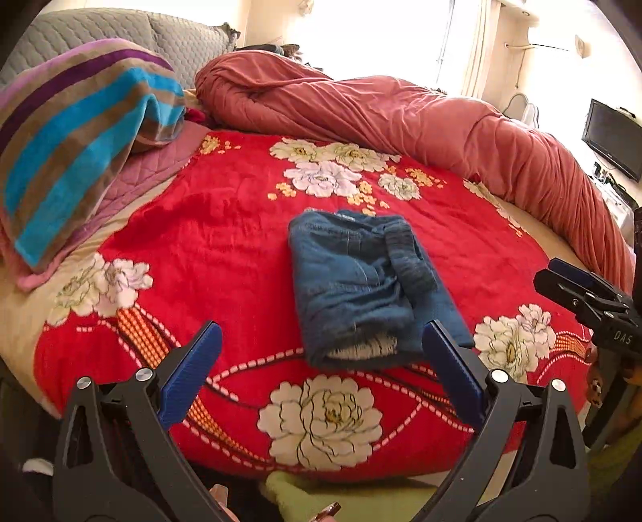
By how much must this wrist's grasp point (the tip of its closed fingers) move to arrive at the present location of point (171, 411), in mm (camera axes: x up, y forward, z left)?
(-16, -73, 48)

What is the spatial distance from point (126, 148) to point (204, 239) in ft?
0.80

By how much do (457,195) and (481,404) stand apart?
62.8 centimetres

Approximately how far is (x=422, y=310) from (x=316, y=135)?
613 millimetres

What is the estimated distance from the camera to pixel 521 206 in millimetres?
663

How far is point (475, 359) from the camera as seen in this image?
2.95 inches

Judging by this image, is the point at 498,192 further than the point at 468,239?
Yes

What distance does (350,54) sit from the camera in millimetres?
2126

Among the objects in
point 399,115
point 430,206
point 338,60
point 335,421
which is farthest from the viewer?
point 338,60

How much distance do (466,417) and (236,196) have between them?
40.7cm

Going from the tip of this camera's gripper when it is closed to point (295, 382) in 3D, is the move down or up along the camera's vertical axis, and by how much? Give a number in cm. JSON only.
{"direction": "down", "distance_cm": 7.0}

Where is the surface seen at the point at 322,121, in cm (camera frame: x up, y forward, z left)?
(39.4, 64.9, -0.8)

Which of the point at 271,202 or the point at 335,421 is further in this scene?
the point at 271,202

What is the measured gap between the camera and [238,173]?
1.509 ft

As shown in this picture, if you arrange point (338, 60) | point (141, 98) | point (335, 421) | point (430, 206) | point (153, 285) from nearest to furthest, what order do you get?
point (335, 421) → point (153, 285) → point (141, 98) → point (430, 206) → point (338, 60)

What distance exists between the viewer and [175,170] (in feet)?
1.53

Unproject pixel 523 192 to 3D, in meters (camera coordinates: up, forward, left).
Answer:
(0.223, 0.624, -0.711)

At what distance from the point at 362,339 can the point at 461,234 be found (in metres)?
0.35

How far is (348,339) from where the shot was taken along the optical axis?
0.18 m

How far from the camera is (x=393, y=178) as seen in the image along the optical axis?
0.54 meters

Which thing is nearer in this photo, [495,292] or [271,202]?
[495,292]

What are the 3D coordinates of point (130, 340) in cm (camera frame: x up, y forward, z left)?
(-7.5, 16.3, 16.9)

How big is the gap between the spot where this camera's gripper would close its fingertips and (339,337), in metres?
0.06

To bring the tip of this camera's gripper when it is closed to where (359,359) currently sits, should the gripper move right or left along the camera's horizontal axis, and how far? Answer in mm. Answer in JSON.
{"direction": "right", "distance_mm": 34}

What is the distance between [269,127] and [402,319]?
2.222 feet

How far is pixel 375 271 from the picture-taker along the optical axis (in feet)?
0.78

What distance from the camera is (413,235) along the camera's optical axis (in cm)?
27.4
